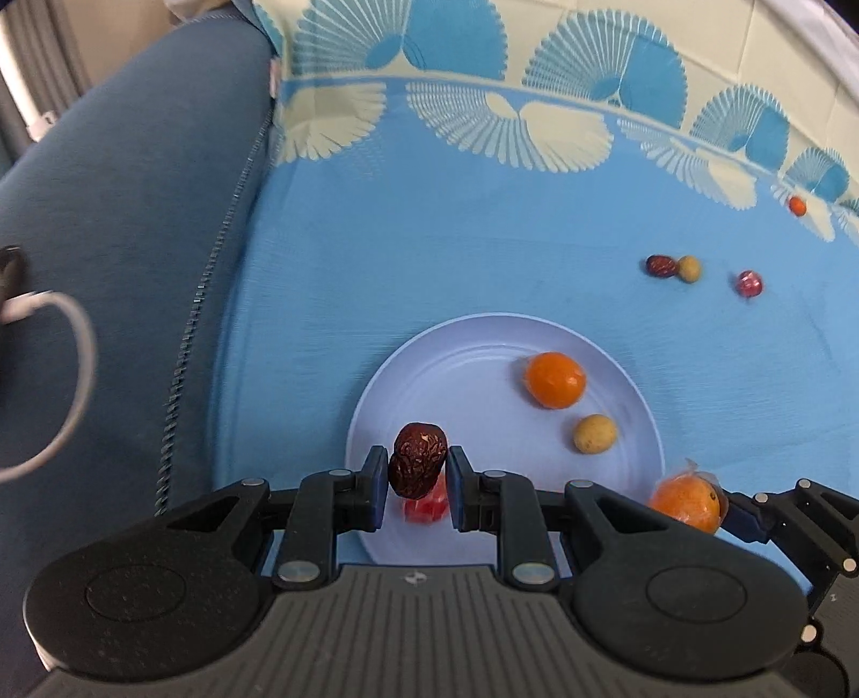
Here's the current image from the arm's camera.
Which half of a non-mirrored copy of this photo contains the red fruit seen at (660, 265), left or right?

Right

To centre the red fruit seen at (660, 265) in the shot, which way should the camera pan, right or left?

Right

If the left and right halves of the photo were swapped, would the yellowish fruit seen at (595, 435) end up in the right half?

No

Does reaching the yellowish fruit seen at (595, 435) with the camera take a longer move than reaching the date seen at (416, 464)?

Yes

